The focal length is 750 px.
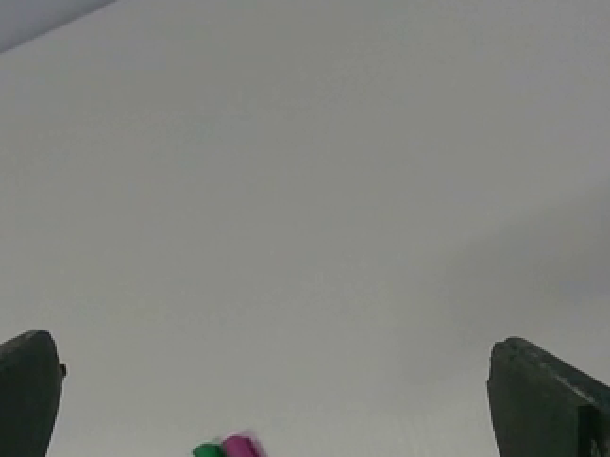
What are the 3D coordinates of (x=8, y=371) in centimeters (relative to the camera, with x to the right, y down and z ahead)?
(-5.0, 2.4, 12.4)

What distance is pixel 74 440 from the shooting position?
41.5cm

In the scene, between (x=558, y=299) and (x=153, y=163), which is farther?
(x=153, y=163)

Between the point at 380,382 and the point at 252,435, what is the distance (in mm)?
73

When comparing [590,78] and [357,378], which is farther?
[590,78]

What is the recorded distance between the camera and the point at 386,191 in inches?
17.14

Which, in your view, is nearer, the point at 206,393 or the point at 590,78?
the point at 206,393

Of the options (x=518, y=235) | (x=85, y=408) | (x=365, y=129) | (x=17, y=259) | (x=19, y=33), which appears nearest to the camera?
(x=518, y=235)

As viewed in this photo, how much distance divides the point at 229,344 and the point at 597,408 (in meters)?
0.329

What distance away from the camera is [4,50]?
2.085 ft

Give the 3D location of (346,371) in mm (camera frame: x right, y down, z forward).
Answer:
(22, 74, 385)

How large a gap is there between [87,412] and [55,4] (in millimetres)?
359

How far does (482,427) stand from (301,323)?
0.113 meters

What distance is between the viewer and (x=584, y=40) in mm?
447

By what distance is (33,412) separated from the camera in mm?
134

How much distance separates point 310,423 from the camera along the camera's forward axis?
0.376 metres

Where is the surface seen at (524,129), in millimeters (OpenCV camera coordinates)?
(125, -56, 428)

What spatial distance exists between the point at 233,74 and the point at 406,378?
26.2 cm

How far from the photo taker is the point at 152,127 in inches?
20.73

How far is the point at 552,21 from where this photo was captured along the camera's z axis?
1.518 ft

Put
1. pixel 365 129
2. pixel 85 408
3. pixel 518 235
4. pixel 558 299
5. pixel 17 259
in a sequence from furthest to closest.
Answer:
pixel 17 259 > pixel 365 129 > pixel 85 408 > pixel 518 235 > pixel 558 299

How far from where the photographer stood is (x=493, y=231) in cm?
40.0

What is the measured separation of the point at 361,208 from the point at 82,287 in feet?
0.608
